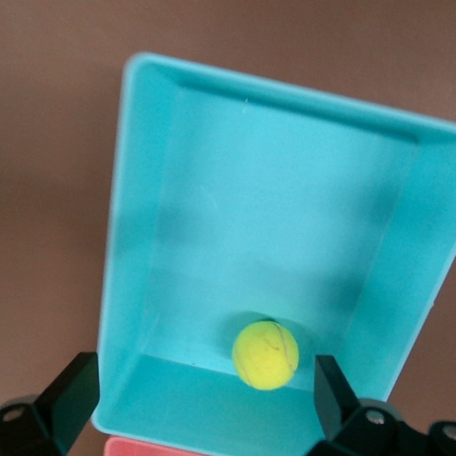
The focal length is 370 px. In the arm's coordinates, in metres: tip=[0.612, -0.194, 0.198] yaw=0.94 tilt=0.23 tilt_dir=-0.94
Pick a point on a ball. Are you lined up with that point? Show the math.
Ball: pixel (265, 354)
Spot straight below the gripper: (234, 224)
Gap right in the picture ≈ 0.029 m
Gap up in the picture ≈ -0.108 m
Picture right, in the arm's axes = (cos(yaw), sin(yaw)) = (cos(0.94), sin(0.94)) = (0.590, 0.808)
Picture up, in the arm's axes = (-sin(yaw), cos(yaw)) = (-0.808, 0.590)
Move = gap right × picture right + gap up × picture up = 0.029 × (0.590, 0.808) + (-0.108) × (-0.808, 0.590) = (0.104, -0.040) m
Target = tip + move = (0.612, -0.194) + (0.104, -0.040) = (0.716, -0.234) m
Length of the move = √(0.104² + (-0.040)²) = 0.111 m
Lined up (within 0.02 m)? 0.111 ≥ 0.02, so no
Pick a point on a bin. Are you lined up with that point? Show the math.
Bin: pixel (147, 190)
Spot straight below the gripper: (234, 224)
Gap right in the picture ≈ -0.073 m
Gap up in the picture ≈ 0.039 m
Picture right, in the arm's axes = (cos(yaw), sin(yaw)) = (cos(0.94), sin(0.94)) = (0.590, 0.808)
Picture up, in the arm's axes = (-sin(yaw), cos(yaw)) = (-0.808, 0.590)
Move = gap right × picture right + gap up × picture up = -0.073 × (0.590, 0.808) + 0.039 × (-0.808, 0.590) = (-0.075, -0.036) m
Target = tip + move = (0.612, -0.194) + (-0.075, -0.036) = (0.537, -0.230) m
Length of the move = √((-0.075)² + (-0.036)²) = 0.083 m
Lined up (within 0.02 m)? 0.083 ≥ 0.02, so no
